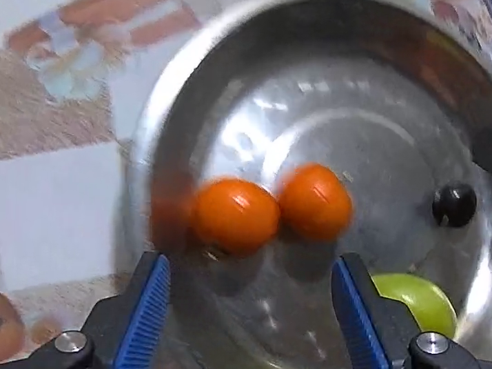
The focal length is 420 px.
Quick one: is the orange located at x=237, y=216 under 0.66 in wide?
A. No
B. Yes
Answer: A.
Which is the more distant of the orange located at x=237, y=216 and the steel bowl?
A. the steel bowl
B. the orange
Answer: A.
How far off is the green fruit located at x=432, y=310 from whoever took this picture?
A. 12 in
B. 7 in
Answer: B.
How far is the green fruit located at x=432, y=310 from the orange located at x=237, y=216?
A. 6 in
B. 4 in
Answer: B.
